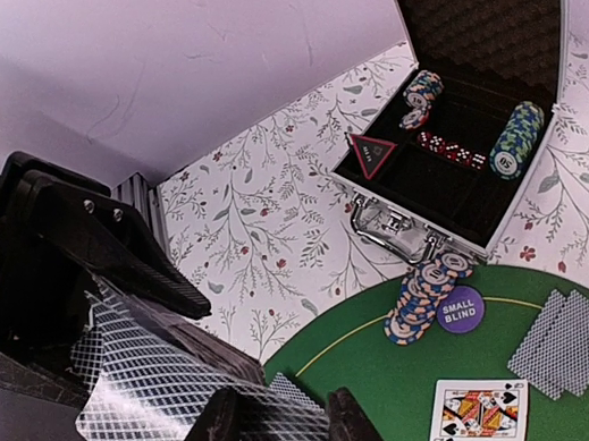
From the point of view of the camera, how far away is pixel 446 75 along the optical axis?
44.7 cm

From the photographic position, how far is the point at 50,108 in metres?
0.510

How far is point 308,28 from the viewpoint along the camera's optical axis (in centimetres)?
57.3

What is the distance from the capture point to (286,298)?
42.3 cm

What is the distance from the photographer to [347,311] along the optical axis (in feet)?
1.268

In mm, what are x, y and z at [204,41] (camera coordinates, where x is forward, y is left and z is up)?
(532, 134, 271)

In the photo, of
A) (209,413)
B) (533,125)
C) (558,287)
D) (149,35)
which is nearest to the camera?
(209,413)

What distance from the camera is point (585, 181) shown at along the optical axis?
34.4 cm

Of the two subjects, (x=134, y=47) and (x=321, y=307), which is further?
(x=134, y=47)

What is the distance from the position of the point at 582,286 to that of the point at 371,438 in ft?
1.142

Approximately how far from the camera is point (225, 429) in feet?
0.231

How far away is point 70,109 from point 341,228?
45.5 cm

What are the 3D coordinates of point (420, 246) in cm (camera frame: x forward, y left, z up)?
(38.9, -13.1, -2.8)

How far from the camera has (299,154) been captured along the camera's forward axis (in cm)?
52.7

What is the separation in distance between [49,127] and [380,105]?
0.522 metres

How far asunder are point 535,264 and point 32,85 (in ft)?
2.292

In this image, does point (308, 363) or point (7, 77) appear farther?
point (7, 77)

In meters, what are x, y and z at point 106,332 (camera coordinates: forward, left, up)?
(0.112, 0.061, -0.037)

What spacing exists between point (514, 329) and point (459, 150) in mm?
204

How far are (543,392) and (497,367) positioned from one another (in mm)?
50

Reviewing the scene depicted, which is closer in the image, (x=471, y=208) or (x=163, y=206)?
(x=471, y=208)

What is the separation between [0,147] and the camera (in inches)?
20.28

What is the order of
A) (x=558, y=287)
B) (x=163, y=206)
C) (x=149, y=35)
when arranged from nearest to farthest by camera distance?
(x=558, y=287), (x=149, y=35), (x=163, y=206)
